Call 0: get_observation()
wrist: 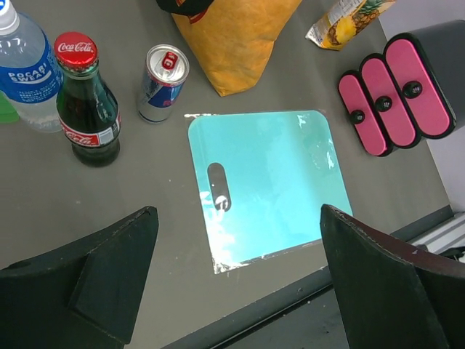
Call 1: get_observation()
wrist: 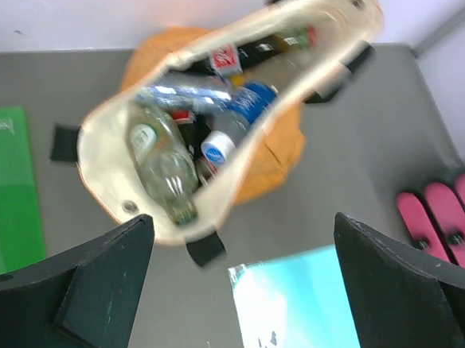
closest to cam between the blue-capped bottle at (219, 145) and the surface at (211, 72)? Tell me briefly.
Looks like the blue-capped bottle at (219, 145).

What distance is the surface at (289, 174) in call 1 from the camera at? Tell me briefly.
Somewhere near 21.3 inches.

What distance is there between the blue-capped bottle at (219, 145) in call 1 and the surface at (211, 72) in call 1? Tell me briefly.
roughly 5.5 inches

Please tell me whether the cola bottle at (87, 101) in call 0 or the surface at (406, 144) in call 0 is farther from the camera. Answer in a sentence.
The surface at (406, 144) in call 0 is farther.

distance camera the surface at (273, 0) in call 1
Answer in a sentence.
It's roughly 11.6 inches from the lens.

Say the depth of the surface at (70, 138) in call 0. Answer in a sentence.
It's about 11.7 inches away.

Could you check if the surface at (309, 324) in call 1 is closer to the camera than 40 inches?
Yes

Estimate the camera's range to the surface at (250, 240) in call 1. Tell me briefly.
19.1 inches, roughly.

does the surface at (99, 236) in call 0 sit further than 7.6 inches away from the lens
No

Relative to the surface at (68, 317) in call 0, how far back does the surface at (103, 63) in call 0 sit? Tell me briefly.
Roughly 14.6 inches farther from the camera.

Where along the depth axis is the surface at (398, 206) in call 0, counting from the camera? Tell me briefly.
Approximately 24.8 inches.

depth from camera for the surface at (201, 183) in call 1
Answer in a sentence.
The surface at (201, 183) in call 1 sits about 15.4 inches away.

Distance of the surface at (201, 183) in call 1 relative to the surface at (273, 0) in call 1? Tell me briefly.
Straight line: 8.5 inches.

